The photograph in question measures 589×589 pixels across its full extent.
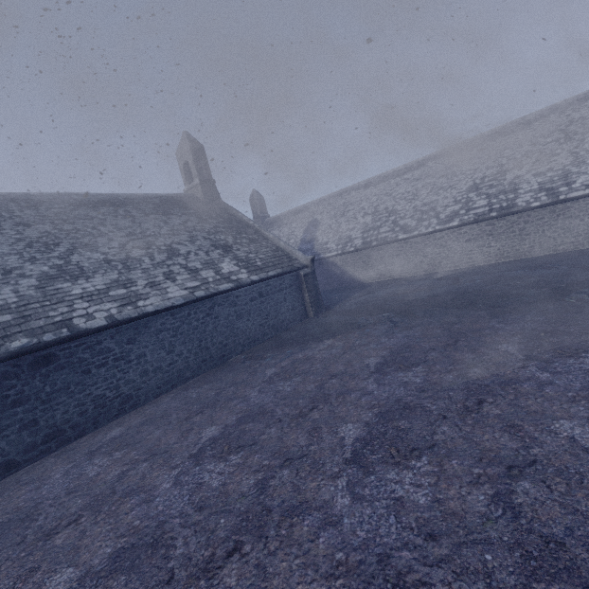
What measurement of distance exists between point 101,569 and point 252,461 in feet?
7.98

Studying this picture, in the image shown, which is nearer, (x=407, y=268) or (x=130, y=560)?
(x=130, y=560)

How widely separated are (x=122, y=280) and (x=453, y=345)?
11124mm

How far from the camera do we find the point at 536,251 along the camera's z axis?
17877 millimetres

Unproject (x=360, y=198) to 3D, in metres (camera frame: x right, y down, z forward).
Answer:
(6.19, -9.07, 28.52)

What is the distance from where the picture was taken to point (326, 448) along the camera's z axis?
213 inches

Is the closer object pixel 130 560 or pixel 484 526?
pixel 484 526

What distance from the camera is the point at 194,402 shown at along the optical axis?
355 inches

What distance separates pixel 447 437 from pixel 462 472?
75 centimetres

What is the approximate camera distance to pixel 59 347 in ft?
27.7

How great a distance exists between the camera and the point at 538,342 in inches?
289

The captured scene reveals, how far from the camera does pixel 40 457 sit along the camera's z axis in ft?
25.9

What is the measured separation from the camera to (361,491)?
14.1 ft

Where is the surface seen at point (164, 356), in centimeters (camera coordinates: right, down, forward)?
(-458, 217, 1064)

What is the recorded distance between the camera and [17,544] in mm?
4972

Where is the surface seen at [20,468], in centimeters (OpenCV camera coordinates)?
(-686, 434, 758)

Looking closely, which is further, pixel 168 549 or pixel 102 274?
pixel 102 274

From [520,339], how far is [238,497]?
7.53 meters

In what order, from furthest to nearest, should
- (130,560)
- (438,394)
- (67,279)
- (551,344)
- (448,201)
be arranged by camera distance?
(448,201)
(67,279)
(551,344)
(438,394)
(130,560)

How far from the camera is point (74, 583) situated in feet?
13.1

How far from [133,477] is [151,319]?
551 centimetres

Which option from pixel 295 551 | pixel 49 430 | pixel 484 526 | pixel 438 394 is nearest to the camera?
pixel 484 526

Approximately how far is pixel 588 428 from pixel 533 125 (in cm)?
2446
